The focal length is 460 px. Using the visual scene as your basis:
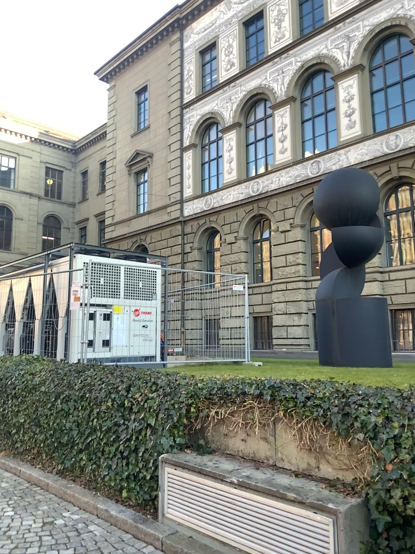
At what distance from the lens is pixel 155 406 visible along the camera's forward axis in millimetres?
4270

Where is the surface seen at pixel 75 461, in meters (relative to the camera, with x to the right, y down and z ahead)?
(-1.41, 2.04, 4.93)

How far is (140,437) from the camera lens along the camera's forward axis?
417 centimetres

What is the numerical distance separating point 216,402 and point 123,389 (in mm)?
1316

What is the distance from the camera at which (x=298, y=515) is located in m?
2.82

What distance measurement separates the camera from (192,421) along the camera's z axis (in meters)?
3.96

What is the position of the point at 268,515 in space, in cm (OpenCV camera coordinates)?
(40, 158, 297)

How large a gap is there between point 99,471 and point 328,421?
2587mm

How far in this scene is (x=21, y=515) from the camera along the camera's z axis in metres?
4.03

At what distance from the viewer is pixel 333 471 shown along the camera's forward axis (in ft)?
10.0

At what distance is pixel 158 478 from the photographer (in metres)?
3.87

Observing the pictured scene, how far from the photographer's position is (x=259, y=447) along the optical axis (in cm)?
356

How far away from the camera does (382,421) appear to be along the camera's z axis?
9.07 feet

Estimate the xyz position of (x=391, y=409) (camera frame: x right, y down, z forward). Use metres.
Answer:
(1.11, 0.83, 2.77)
